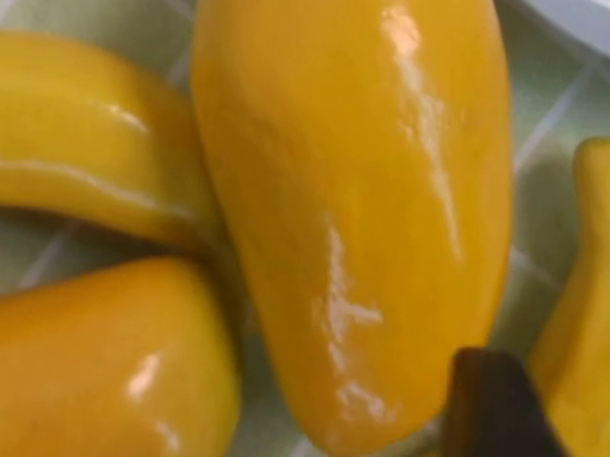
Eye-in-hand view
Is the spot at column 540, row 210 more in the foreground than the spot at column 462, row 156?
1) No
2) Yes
1
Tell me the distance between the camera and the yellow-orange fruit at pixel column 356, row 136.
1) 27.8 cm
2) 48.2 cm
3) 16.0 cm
3
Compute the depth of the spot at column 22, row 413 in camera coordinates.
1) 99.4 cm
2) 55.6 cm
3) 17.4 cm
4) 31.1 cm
3
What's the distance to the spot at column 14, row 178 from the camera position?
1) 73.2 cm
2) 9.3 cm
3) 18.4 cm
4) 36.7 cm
3
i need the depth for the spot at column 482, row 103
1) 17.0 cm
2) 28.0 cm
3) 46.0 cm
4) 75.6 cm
1
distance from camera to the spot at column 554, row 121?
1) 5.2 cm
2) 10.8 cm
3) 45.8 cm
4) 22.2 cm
4
